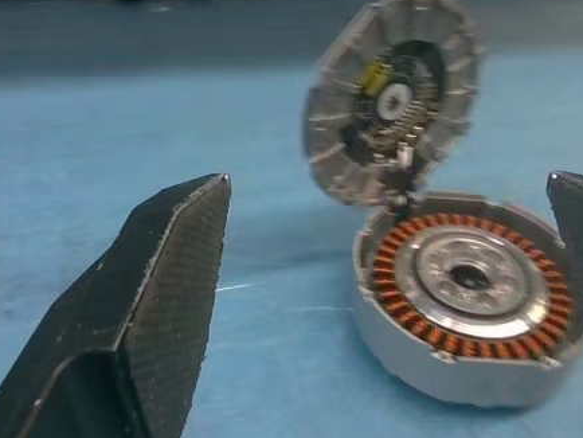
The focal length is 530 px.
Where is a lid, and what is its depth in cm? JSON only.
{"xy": [391, 97], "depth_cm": 22.2}
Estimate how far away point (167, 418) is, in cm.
7.3
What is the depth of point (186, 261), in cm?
8.2
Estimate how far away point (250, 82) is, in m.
0.406
